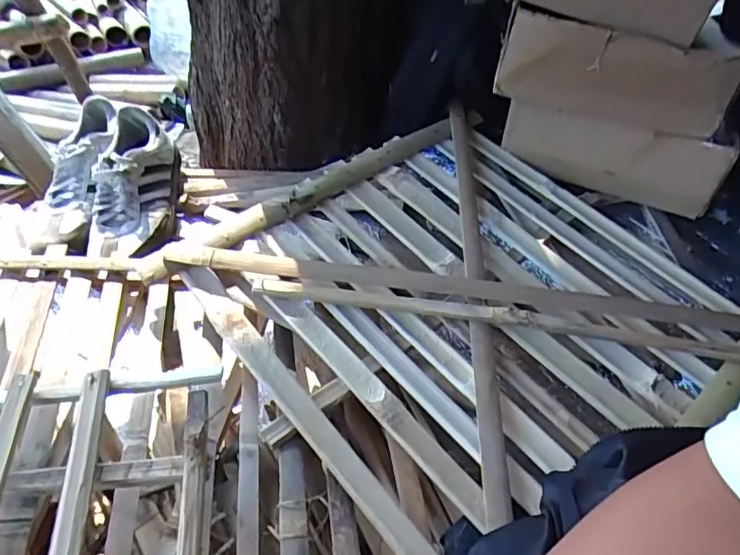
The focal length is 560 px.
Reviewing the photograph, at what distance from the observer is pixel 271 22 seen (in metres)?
0.668

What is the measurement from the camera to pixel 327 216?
649 millimetres

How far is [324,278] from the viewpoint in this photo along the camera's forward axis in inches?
22.25

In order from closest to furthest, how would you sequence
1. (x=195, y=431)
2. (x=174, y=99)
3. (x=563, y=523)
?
(x=563, y=523) → (x=195, y=431) → (x=174, y=99)

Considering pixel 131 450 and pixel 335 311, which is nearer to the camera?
pixel 131 450

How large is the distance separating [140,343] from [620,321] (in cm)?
54.0

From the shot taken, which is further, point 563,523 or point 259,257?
point 259,257

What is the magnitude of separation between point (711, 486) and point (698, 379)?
1.073 ft

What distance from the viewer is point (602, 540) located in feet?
0.885

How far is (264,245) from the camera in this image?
0.619m

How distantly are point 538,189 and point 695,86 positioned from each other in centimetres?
20.7

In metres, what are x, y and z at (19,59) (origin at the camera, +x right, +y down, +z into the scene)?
(-1.443, -0.897, 2.285)

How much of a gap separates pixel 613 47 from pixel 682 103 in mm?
108

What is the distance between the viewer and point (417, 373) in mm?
533

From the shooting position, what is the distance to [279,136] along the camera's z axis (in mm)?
780

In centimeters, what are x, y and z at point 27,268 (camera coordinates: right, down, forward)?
(-35.9, -1.0, 58.3)

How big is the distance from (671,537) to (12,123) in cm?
132.5

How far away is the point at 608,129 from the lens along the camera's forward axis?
27.50 inches

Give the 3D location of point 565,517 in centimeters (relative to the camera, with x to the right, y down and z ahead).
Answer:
(11.9, 14.6, 33.8)

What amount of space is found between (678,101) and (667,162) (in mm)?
76

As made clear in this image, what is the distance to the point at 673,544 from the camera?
10.17 inches

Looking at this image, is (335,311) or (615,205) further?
(615,205)

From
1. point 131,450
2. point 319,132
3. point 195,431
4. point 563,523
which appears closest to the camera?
point 563,523
